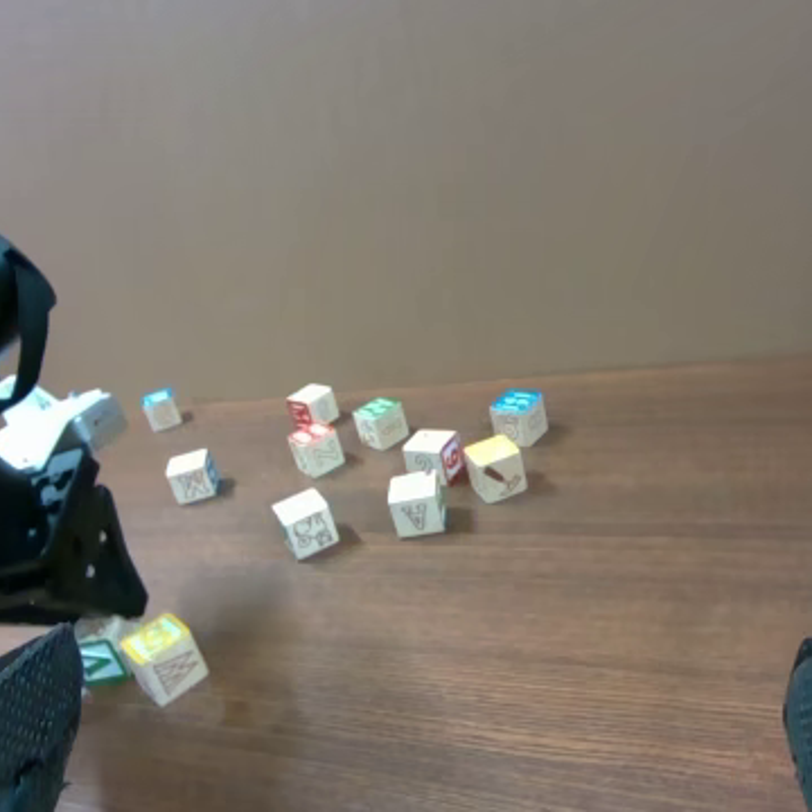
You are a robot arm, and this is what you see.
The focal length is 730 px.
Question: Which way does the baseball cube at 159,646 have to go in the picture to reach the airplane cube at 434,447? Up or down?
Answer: up

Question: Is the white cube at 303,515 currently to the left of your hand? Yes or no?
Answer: yes

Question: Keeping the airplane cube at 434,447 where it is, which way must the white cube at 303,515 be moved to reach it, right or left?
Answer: right

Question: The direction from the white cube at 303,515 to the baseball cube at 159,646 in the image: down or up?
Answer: down

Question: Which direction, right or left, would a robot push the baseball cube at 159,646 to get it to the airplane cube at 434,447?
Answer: right

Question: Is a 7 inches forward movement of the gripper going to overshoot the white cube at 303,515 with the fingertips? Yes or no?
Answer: no

